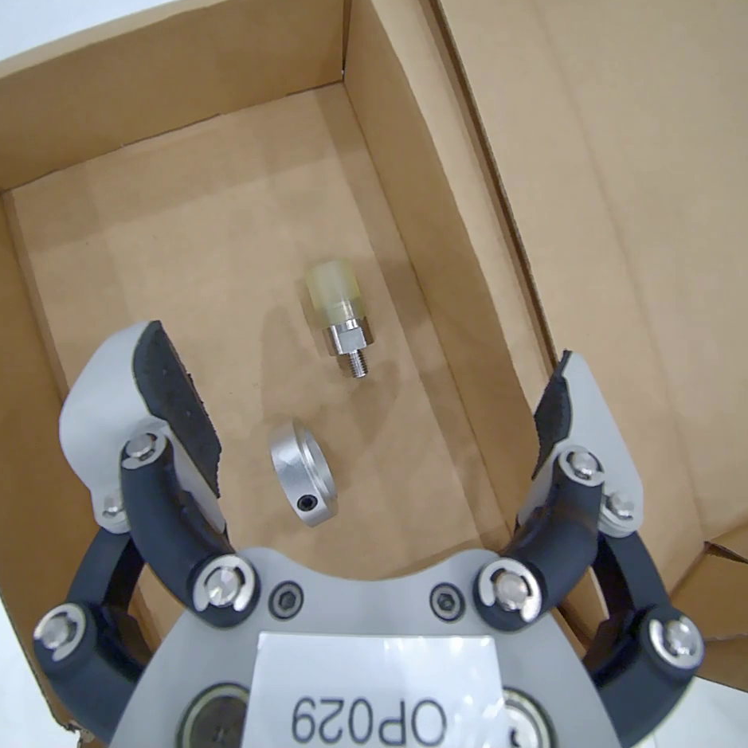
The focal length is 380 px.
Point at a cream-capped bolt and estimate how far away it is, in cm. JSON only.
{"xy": [331, 282], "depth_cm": 19.2}
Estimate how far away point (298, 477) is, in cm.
15.8
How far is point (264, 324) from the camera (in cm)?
20.5
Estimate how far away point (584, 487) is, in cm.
7.6
